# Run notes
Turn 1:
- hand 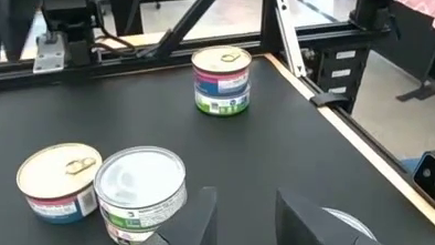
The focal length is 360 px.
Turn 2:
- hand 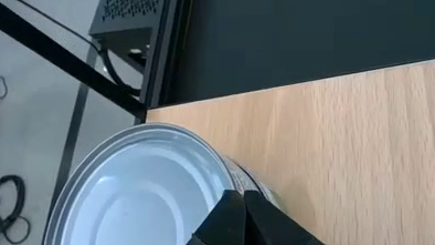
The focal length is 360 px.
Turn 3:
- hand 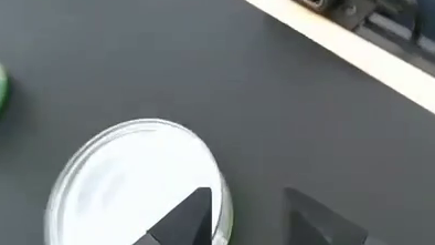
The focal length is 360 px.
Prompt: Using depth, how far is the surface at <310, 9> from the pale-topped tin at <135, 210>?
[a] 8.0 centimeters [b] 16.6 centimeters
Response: b

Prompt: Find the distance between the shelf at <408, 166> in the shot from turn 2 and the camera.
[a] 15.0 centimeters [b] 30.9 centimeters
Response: a

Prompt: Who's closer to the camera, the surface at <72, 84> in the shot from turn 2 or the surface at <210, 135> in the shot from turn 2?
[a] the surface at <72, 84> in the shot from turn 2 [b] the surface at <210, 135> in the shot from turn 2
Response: b

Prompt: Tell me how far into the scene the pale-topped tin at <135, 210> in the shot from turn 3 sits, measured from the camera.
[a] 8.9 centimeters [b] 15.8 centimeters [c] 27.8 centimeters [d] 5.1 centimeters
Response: b

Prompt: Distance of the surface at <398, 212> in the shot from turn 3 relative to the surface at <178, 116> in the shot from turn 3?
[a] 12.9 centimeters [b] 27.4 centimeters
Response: a

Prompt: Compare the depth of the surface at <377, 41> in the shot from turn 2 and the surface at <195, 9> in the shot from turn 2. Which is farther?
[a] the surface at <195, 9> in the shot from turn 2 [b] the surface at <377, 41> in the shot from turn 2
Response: a

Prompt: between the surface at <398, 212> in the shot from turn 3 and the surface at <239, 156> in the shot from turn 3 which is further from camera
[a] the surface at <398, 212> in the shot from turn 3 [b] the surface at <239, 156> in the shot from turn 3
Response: b

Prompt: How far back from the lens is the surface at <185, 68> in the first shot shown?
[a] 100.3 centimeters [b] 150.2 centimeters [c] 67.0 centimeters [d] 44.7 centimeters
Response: c

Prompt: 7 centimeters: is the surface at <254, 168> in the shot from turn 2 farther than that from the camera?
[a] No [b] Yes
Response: b

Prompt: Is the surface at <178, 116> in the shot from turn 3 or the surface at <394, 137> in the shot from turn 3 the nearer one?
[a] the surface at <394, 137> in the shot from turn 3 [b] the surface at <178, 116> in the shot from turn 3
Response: a

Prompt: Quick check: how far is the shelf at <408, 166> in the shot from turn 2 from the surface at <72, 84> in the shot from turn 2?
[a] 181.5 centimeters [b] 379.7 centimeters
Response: a

